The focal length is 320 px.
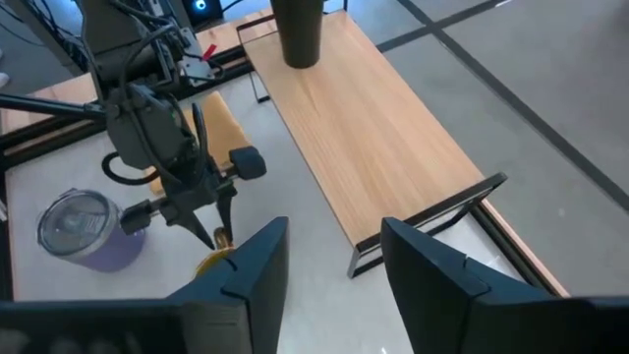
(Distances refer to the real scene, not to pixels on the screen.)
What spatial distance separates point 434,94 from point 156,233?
168.0 centimetres

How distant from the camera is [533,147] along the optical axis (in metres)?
1.639

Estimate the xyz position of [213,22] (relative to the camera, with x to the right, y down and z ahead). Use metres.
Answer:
(-0.638, -0.984, 2.025)

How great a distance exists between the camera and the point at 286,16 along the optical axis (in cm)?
42.9

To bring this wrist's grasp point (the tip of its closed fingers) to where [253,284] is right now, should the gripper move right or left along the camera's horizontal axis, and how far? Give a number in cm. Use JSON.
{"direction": "left", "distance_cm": 2.2}

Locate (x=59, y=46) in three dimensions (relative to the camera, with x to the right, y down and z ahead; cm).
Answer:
(-114.4, -58.4, 142.4)

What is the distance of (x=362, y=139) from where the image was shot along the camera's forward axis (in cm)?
44.7

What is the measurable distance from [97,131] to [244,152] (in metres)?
0.417

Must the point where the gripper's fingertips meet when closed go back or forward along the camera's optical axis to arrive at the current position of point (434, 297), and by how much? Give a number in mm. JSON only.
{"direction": "back", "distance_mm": 36}

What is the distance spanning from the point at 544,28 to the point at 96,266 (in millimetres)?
2661

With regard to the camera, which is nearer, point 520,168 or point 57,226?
point 57,226

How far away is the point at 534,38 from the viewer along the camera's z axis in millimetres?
2019

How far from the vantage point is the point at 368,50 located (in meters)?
0.527

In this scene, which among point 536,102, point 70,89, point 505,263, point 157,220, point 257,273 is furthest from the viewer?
point 536,102

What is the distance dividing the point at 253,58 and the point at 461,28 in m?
2.026

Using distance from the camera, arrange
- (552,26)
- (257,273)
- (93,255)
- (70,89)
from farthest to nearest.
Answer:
(552,26) > (70,89) > (93,255) > (257,273)

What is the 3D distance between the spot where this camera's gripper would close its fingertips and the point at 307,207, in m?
0.457

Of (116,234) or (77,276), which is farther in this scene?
(77,276)

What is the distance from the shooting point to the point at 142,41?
330 mm

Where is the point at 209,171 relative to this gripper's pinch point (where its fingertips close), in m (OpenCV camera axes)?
(-0.129, -0.025, 0.256)

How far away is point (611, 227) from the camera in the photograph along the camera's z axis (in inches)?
56.68

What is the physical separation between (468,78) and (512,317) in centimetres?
210.2

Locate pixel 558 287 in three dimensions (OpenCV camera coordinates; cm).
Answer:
(37.3, 16.9, 48.2)

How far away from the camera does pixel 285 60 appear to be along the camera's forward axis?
51.7 centimetres

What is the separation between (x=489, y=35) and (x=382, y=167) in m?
2.111

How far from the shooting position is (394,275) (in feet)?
0.313

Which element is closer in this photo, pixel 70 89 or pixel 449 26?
pixel 70 89
